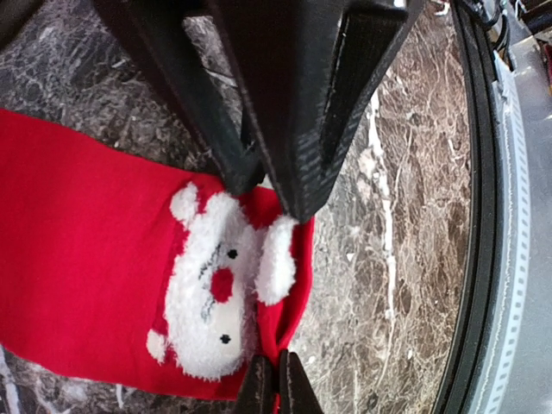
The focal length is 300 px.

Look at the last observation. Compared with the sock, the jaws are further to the right in the image.
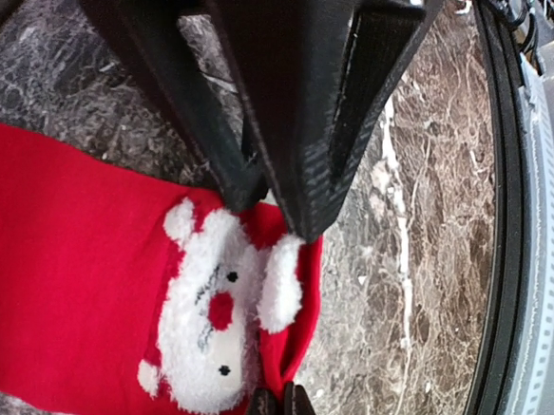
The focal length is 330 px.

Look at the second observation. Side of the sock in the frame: left.
